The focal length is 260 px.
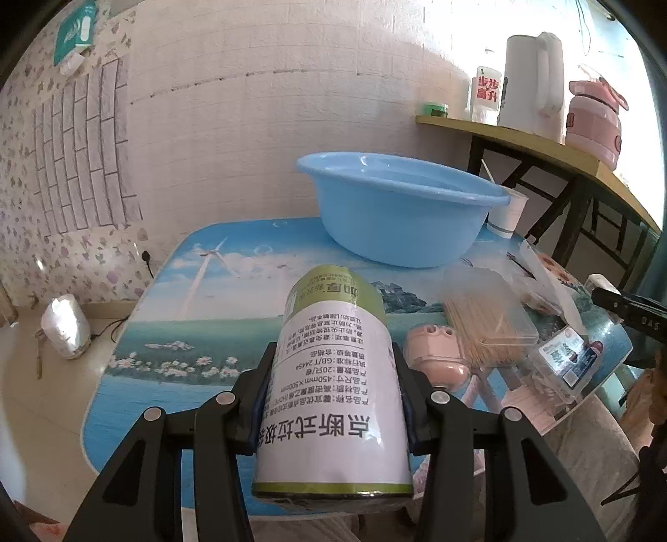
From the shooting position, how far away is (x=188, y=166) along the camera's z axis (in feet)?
1.988

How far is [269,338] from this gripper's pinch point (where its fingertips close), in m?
0.063

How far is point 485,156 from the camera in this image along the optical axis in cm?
60.2

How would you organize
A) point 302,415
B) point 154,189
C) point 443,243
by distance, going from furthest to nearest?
point 154,189
point 443,243
point 302,415

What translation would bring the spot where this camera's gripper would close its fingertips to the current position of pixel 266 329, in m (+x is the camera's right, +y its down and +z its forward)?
(-0.049, 0.000, 0.051)

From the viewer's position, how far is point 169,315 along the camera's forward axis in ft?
0.609

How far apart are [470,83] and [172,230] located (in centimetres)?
108.5

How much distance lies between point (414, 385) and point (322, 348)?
0.034m

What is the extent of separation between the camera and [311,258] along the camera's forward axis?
0.271 meters

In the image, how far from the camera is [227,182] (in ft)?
2.168

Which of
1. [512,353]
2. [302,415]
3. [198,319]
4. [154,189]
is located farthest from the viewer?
[154,189]

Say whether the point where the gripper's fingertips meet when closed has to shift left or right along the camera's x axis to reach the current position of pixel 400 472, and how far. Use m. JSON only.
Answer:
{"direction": "right", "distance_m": 0.018}

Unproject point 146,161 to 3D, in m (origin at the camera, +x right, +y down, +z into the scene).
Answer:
(-0.565, -0.367, 0.561)

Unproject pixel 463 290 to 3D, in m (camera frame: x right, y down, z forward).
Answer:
(0.128, 0.008, 0.230)

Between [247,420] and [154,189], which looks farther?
[154,189]

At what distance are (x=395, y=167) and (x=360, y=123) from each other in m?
0.362

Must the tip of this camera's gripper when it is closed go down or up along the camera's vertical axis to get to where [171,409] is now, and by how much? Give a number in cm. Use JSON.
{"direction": "down", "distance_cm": 4.2}

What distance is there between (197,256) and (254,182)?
486 millimetres

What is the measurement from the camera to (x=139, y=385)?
126 mm

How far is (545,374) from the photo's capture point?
4.77 inches

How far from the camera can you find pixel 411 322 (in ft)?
0.635

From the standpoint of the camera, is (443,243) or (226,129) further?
(226,129)

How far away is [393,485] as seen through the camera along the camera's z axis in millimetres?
47

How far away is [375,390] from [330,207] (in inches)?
7.99

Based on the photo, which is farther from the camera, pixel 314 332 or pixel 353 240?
pixel 353 240

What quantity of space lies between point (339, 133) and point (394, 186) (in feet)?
1.880

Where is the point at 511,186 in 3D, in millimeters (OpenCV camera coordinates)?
(501, -270, 558)
